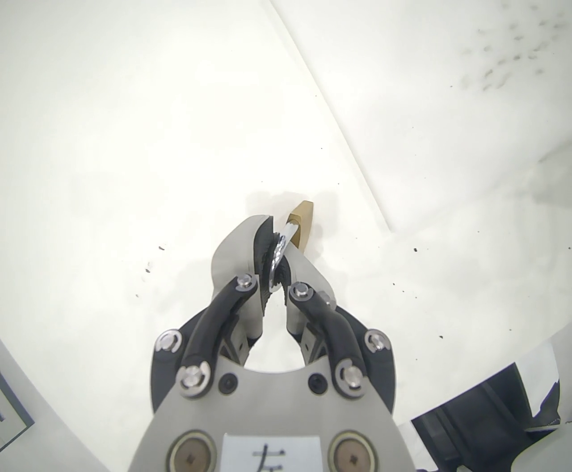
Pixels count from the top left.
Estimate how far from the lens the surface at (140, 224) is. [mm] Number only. 168
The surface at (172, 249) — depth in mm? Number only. 170
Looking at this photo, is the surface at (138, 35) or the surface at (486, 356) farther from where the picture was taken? surface at (486, 356)
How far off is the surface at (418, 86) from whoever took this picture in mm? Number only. 143
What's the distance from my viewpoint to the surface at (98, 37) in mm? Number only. 145
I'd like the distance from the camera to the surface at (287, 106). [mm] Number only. 149
